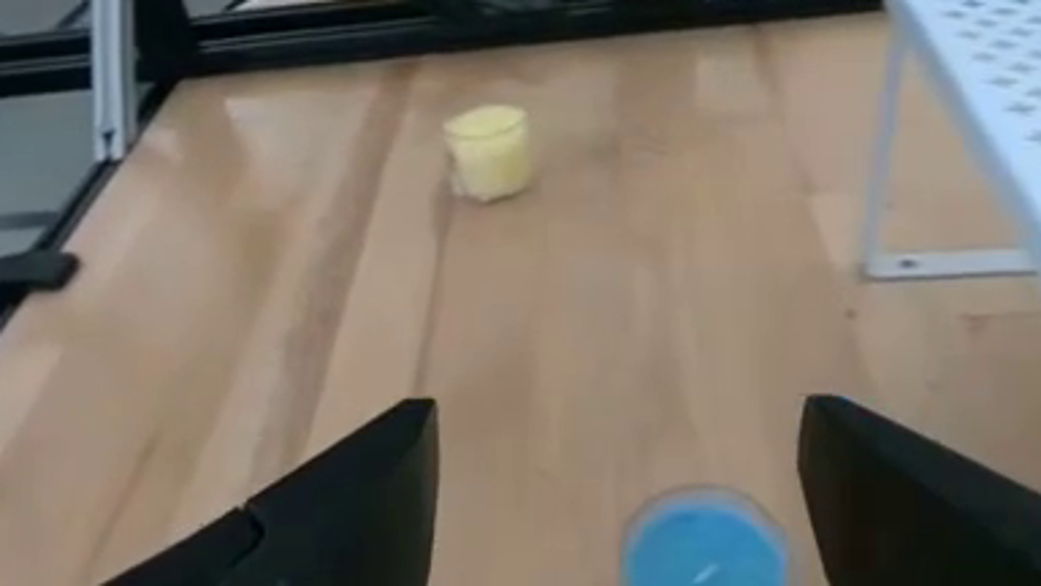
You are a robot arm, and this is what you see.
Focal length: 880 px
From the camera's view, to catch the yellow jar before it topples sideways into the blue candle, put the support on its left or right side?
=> Right
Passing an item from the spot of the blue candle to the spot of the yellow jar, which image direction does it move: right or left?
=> Left
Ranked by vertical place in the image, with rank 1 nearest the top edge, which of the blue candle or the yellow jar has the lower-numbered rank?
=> The yellow jar
